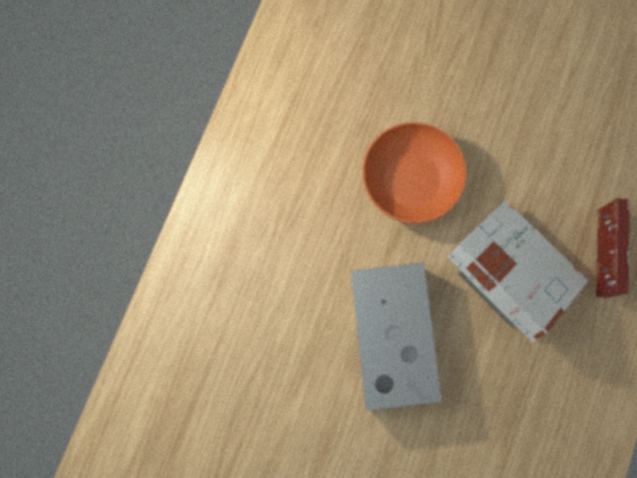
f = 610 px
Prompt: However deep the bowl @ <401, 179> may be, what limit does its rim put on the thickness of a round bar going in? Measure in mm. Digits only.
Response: 122

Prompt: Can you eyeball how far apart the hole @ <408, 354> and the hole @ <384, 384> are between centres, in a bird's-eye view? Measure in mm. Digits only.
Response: 43

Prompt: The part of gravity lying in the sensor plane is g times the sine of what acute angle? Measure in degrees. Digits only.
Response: 11

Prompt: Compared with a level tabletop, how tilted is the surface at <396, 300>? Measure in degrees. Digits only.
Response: 0

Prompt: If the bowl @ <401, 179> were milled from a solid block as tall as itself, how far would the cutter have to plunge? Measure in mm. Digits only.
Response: 37

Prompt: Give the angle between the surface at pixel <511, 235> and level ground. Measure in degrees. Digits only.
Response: 27

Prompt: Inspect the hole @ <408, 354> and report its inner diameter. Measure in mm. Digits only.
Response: 20

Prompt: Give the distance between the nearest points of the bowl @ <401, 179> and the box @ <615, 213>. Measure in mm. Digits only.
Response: 175

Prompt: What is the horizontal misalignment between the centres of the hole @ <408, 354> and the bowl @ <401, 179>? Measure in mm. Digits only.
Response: 217

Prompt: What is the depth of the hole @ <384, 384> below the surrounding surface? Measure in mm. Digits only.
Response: 36

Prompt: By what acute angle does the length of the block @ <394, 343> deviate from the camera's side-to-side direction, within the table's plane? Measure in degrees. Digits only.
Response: 84

